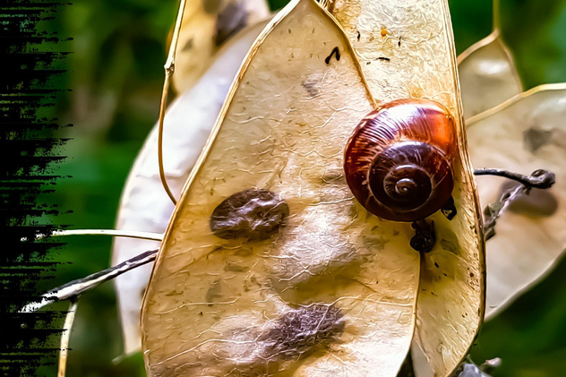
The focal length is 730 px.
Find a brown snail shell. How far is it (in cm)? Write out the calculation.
Position in the image: (402, 159)
Edge pixels: (381, 217), (424, 98)
Size in the image = √((424 − 381)² + (217 − 98)²) = 127 px
True size ≈ 1.4 cm
Depth = focal length × true size ÷ size in the image = 730 × 1.4 ÷ 127 = 8.0 cm
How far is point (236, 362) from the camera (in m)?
0.086
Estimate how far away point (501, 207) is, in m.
0.104
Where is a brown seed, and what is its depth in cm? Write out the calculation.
Position in the image: (302, 331)
Edge pixels: (261, 349), (341, 313)
Size in the image = √((341 − 261)² + (349 − 313)²) = 88 px
True size ≈ 1.0 cm
Depth = focal length × true size ÷ size in the image = 730 × 1.0 ÷ 88 = 8.3 cm
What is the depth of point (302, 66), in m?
0.086
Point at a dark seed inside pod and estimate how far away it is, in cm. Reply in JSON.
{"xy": [249, 215], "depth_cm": 8.5}
